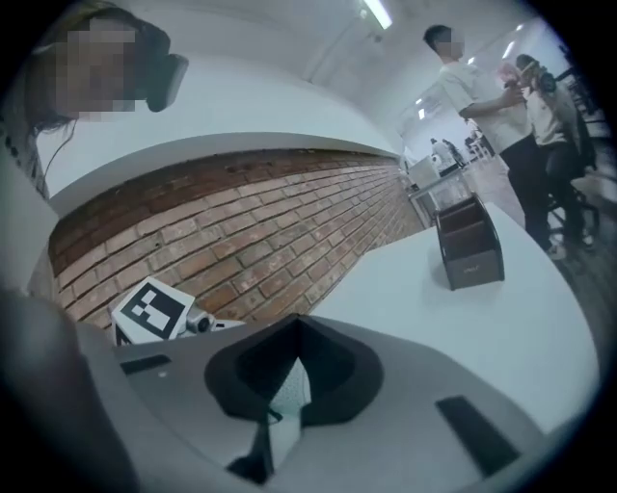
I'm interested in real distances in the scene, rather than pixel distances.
[request] Measure the straight-line distance from pixel (221, 255) to pixel (386, 173). Reply in plain English.
[reply] The vector from pixel (221, 255) to pixel (386, 173) has a length of 185.2cm.
[request] Locate a brick wall and estimate the distance from the camera (centimeters). Don't guess: give "absent" if it isn't shown.
[reply] (242, 240), 44.7cm
